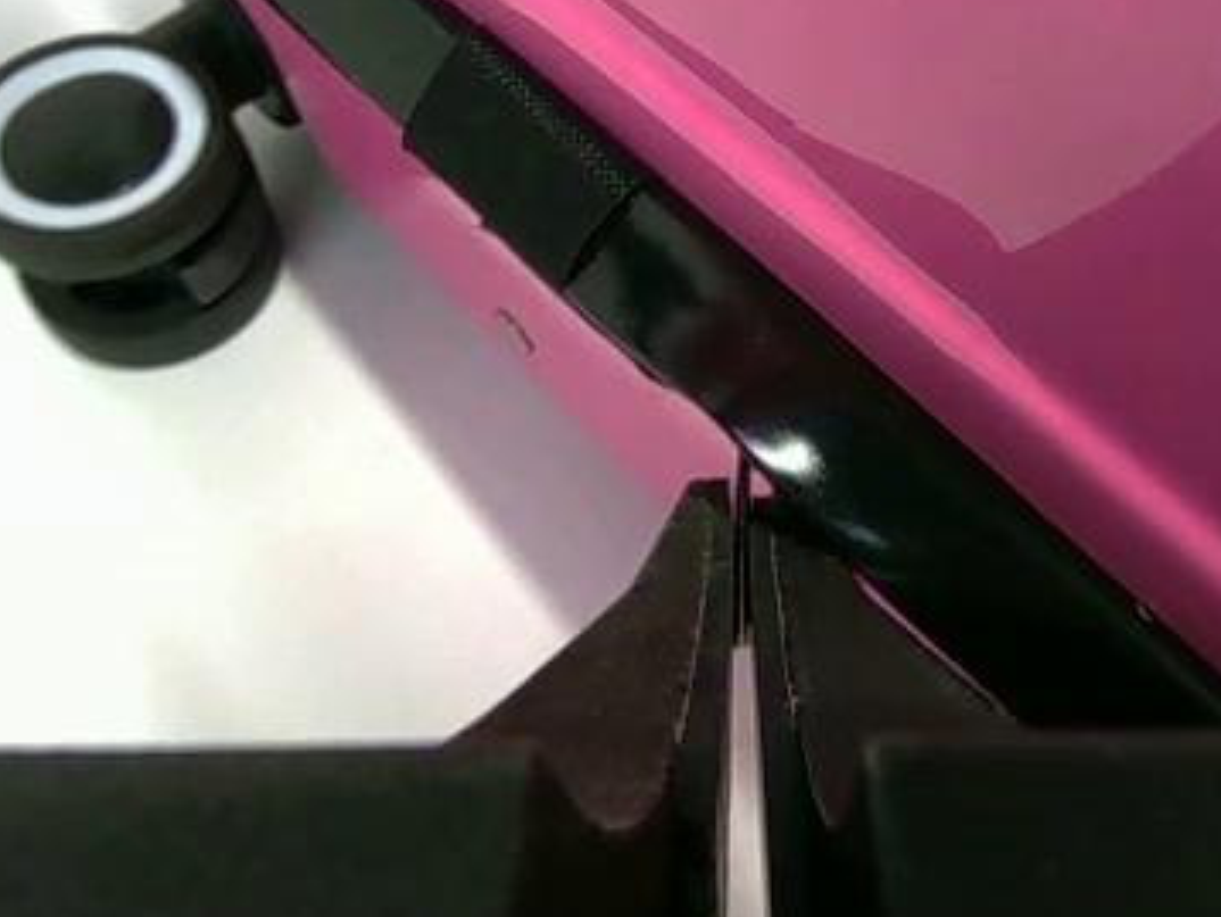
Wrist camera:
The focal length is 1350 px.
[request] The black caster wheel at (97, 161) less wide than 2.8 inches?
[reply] Yes
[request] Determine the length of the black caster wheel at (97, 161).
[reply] ~2.6 inches
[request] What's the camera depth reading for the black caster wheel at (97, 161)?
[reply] ~9.7 inches
